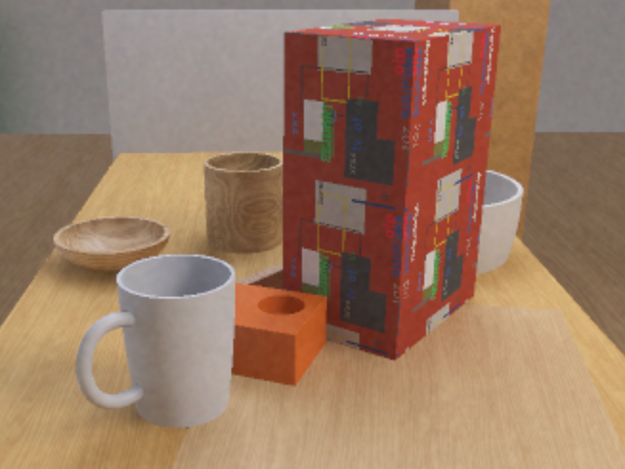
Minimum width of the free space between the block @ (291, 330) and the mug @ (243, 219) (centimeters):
18.3
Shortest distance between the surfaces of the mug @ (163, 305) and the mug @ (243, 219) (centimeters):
26.7
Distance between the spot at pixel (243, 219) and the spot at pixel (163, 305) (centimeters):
35.0
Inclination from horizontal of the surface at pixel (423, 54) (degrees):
90
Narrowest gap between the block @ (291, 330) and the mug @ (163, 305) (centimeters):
1.3
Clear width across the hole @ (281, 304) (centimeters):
3.7
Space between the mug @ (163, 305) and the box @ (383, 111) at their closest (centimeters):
10.4
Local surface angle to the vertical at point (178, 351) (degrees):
3
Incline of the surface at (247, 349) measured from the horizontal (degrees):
90
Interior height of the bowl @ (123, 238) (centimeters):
2.9
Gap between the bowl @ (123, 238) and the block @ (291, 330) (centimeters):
14.6
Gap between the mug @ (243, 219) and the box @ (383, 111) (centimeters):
12.0
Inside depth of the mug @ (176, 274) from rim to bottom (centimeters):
9.4
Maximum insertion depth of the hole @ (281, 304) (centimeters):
1.4
